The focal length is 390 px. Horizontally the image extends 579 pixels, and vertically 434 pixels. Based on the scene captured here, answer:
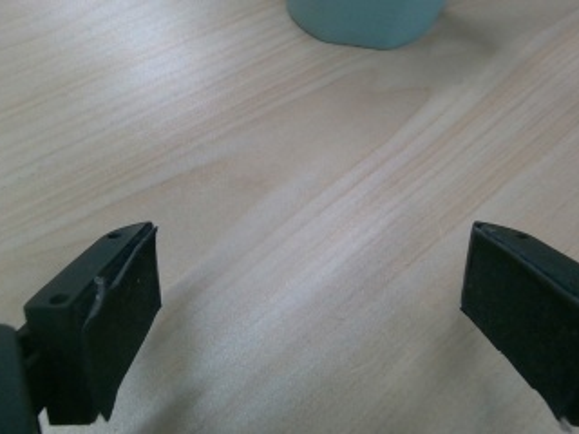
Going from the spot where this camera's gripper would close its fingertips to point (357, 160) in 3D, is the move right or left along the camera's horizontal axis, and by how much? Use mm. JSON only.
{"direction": "right", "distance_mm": 20}

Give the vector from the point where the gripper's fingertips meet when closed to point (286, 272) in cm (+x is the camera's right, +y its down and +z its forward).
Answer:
(-0.5, 0.9, 0.8)

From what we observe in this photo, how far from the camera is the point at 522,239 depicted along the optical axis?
85 millimetres

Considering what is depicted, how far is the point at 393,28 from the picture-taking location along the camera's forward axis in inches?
6.48

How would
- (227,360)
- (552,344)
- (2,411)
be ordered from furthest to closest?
(227,360) → (552,344) → (2,411)

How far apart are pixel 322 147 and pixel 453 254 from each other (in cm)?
5.8

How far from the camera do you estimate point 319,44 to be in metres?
0.17

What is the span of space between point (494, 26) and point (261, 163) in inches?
5.36

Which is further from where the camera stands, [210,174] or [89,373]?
[210,174]

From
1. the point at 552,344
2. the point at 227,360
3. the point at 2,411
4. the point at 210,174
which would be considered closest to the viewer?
the point at 2,411

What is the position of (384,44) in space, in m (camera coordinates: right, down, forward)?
(0.041, -0.075, 0.172)

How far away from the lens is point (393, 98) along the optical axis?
160mm

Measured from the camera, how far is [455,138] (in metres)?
0.15

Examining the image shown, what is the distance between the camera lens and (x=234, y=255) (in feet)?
0.40

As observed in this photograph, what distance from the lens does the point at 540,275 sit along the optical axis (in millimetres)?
73

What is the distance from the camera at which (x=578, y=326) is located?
65 millimetres

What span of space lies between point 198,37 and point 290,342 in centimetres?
13.6

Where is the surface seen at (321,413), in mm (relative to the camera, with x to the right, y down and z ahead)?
(8, 52, 104)

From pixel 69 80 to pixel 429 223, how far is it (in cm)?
14.8

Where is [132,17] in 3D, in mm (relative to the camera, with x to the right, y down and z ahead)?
(-71, -91, 175)

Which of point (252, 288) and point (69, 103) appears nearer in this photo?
point (252, 288)

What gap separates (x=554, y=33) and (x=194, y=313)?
20.3 cm

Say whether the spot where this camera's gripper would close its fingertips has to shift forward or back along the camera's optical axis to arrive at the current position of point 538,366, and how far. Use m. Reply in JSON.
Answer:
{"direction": "back", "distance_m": 0.039}

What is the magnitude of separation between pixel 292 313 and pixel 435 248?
5.2 centimetres

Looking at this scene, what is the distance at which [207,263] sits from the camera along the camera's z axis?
0.397ft

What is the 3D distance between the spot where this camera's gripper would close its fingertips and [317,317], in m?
0.02
